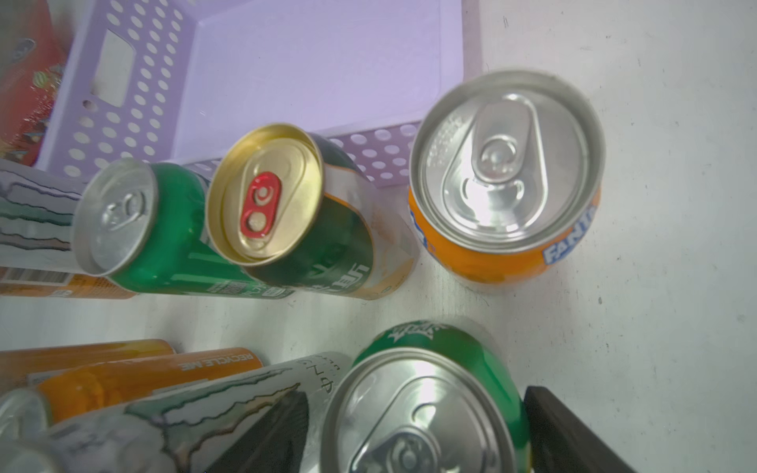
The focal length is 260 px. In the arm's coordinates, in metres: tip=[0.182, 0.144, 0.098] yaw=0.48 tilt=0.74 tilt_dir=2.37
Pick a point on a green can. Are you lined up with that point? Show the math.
Green can: at (428, 413)
Going straight down, the gripper lands at: (401, 398)
Gap right in the image ≈ 0.014 m
Gap up in the image ≈ 0.003 m
Image right, in the arm's axes = (cos(yaw), sin(yaw)) = (cos(0.48), sin(0.48)) = (0.887, 0.462)
Image up, in the arm's axes = (-sin(yaw), cos(yaw)) = (-0.462, 0.887)
Move = gap right * image right + gap up * image up = 0.014 * (0.887, 0.462) + 0.003 * (-0.462, 0.887) = (0.011, 0.009) m
Goal = tip + move = (0.182, 0.144) + (0.011, 0.009) = (0.193, 0.153) m
Length of the move = sqrt(0.011^2 + 0.009^2) = 0.014 m
Lined up (within 0.02 m)? 0.014 < 0.02, so yes
